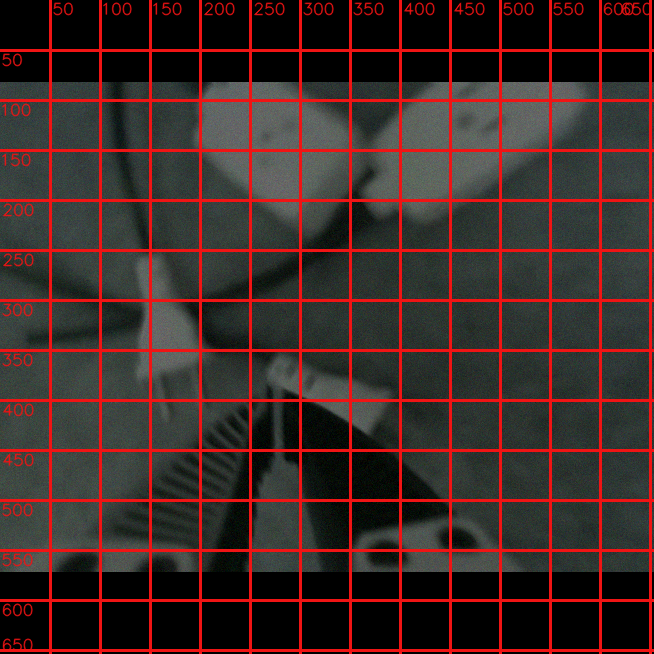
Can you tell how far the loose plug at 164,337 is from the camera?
14.9 cm
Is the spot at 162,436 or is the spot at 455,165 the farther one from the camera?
the spot at 162,436
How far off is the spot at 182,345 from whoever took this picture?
14.8 cm
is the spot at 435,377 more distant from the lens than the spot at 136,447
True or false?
false
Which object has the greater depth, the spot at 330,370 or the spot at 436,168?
the spot at 330,370
